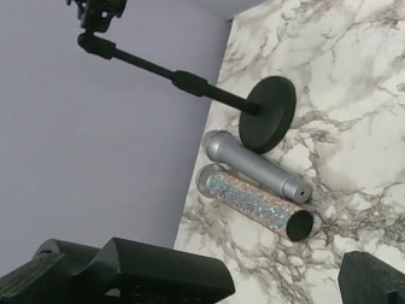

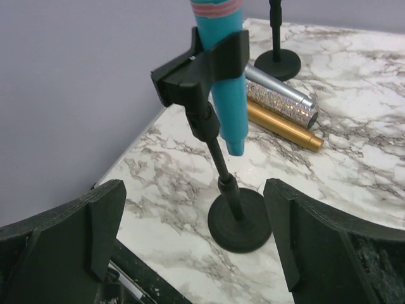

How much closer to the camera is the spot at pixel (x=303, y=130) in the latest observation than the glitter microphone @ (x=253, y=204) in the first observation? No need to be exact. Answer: 12 centimetres
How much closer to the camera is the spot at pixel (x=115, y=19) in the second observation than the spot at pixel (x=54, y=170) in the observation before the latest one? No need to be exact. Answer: 28 centimetres
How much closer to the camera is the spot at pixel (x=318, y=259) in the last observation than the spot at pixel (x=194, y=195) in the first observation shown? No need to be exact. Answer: 71 centimetres
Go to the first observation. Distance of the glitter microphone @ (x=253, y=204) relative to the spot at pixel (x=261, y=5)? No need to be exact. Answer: ~37 centimetres
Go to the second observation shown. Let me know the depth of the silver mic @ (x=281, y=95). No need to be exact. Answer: ~50 centimetres
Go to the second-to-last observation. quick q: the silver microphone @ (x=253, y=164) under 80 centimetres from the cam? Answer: yes
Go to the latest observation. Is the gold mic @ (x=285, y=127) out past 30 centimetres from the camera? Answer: yes
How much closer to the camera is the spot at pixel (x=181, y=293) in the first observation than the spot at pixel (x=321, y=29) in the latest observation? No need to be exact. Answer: 50 centimetres
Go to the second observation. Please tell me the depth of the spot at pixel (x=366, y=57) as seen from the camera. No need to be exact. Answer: ~55 centimetres
